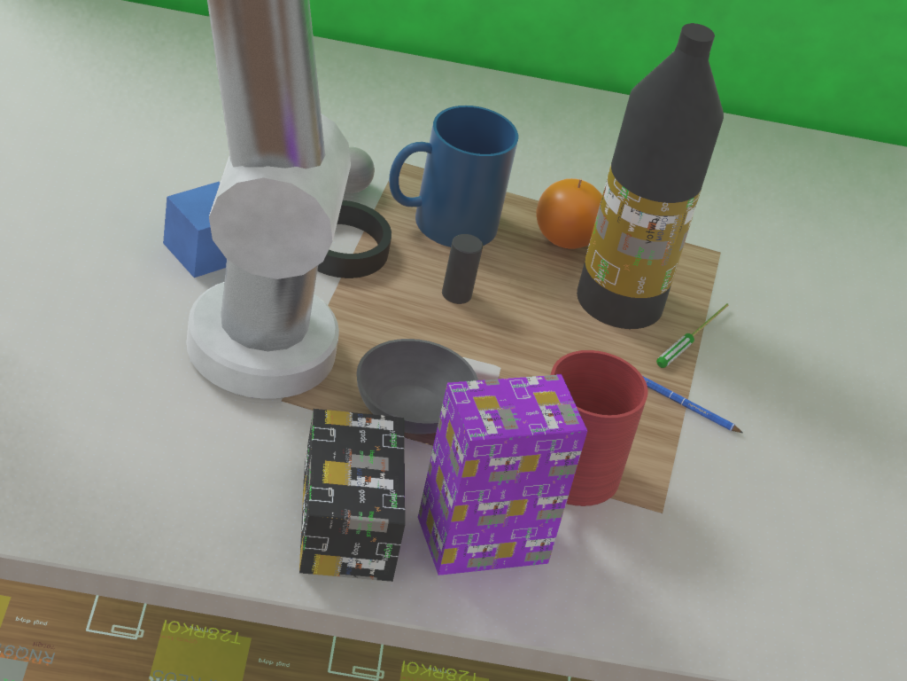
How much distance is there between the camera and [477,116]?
185.5cm

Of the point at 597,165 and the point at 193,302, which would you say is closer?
the point at 193,302

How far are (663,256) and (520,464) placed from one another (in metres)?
0.373

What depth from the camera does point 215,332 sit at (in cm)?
165.3

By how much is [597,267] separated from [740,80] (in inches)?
17.55

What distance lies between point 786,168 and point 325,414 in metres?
0.752

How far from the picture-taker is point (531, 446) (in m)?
1.450

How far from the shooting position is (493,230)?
1870mm

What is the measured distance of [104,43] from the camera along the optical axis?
80.00 inches

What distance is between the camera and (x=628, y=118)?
66.46 inches

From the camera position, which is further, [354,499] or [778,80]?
[778,80]

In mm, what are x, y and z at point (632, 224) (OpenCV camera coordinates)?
(167, -108, 1730)

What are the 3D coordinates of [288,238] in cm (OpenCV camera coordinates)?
(-13.7, -8.5, 154.0)

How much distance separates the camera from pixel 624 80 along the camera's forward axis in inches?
83.85

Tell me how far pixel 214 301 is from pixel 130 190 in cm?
22.3

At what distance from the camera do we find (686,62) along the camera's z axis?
5.394ft

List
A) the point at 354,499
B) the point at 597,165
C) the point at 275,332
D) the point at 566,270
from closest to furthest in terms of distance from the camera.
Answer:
the point at 354,499 → the point at 275,332 → the point at 566,270 → the point at 597,165
